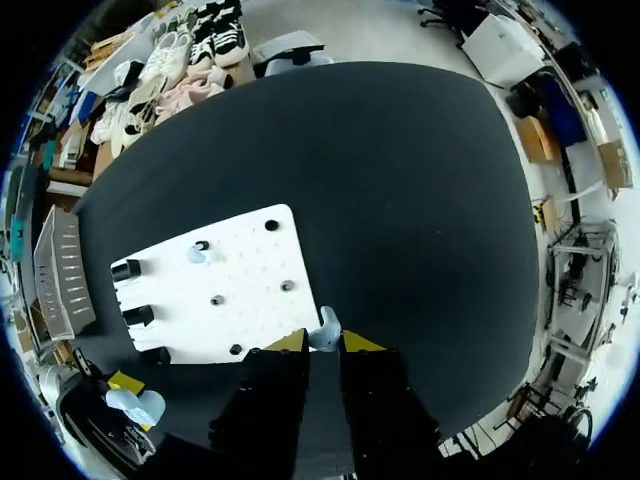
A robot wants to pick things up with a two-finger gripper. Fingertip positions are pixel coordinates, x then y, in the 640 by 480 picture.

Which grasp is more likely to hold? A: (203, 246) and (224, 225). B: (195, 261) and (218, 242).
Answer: B

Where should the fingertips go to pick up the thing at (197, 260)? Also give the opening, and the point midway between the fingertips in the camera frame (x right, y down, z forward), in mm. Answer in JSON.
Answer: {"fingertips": [[194, 234], [218, 268]], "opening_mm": 46, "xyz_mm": [-121, 0, 192]}

